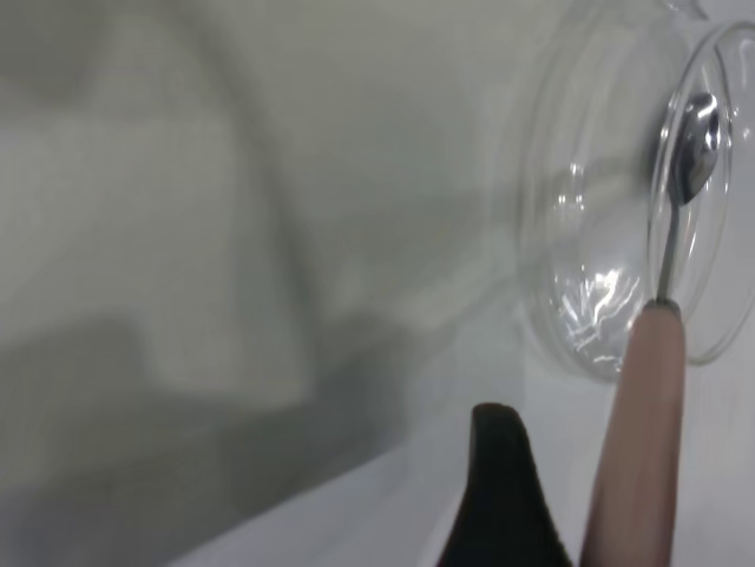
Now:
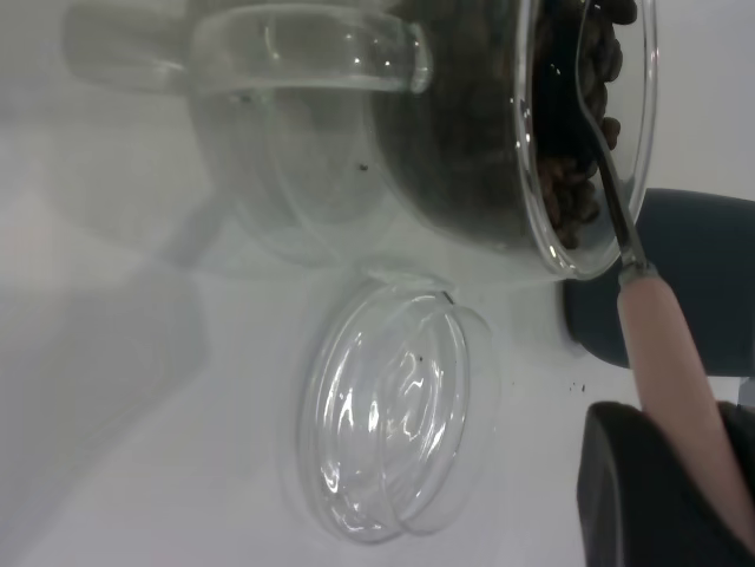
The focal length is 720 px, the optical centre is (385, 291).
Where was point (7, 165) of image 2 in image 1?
out of view
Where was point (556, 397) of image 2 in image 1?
out of view
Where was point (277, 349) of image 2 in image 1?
[505, 25]
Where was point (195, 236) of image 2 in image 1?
out of view
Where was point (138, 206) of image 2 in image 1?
out of view
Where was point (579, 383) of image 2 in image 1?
out of view
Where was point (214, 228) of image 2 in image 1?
out of view
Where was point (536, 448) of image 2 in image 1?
out of view
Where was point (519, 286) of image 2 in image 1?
out of view
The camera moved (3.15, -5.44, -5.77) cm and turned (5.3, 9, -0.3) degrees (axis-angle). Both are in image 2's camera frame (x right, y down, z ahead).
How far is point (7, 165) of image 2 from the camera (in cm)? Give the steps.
Same point in image 1: out of view, so can't triangulate
Estimated depth ~ 14.1 cm
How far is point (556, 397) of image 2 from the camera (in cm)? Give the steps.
Same point in image 1: out of view, so can't triangulate
Estimated depth ~ 37.0 cm
